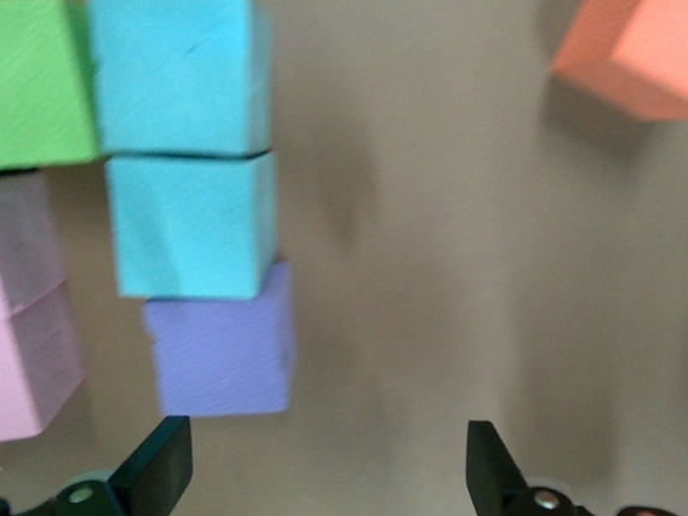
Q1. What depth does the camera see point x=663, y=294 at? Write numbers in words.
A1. twenty-seven centimetres

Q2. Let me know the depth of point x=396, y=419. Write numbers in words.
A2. twenty-nine centimetres

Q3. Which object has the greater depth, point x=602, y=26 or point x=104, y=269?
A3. point x=104, y=269

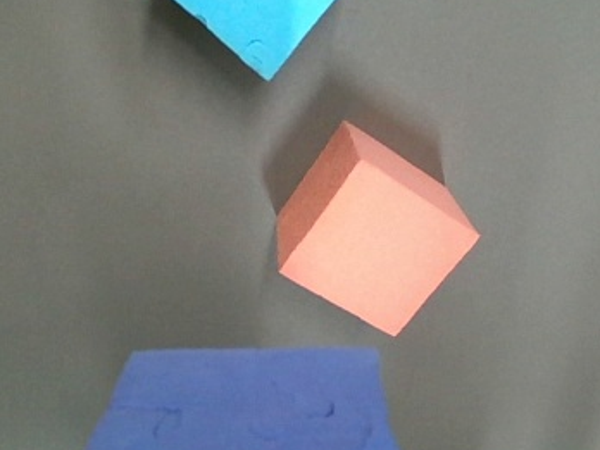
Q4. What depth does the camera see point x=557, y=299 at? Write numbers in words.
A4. thirty-six centimetres

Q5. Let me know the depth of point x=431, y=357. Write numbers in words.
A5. thirty-seven centimetres

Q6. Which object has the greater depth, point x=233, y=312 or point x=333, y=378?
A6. point x=233, y=312

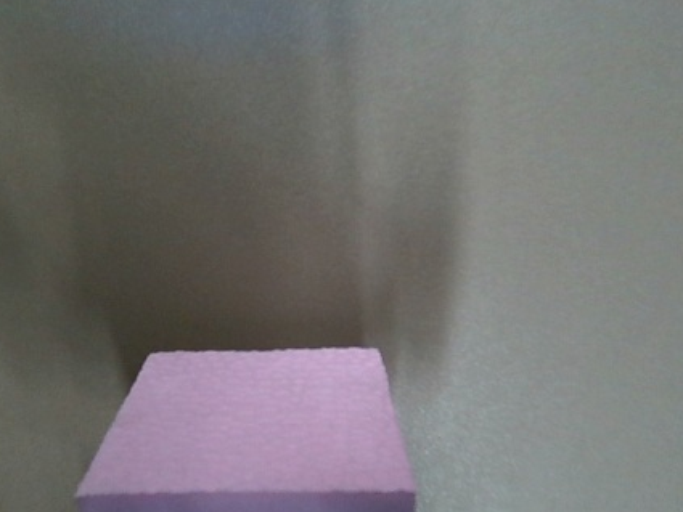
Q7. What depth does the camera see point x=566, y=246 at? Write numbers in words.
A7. seventeen centimetres

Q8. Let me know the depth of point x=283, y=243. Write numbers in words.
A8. seventeen centimetres

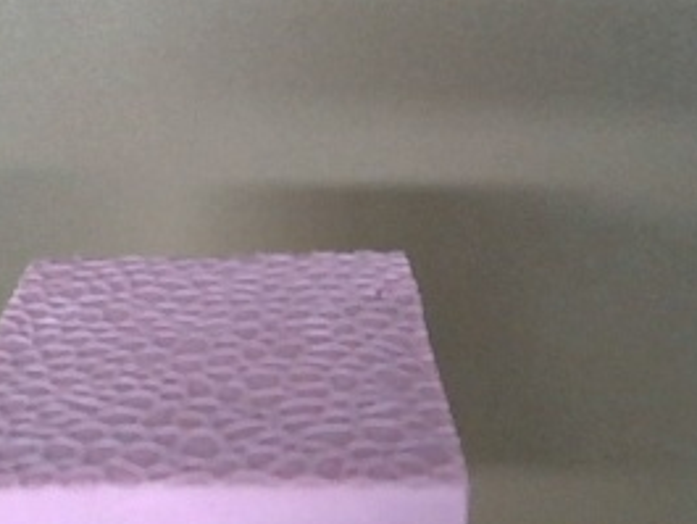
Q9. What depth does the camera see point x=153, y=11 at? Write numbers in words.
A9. twenty-five centimetres

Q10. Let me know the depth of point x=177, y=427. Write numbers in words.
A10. twelve centimetres

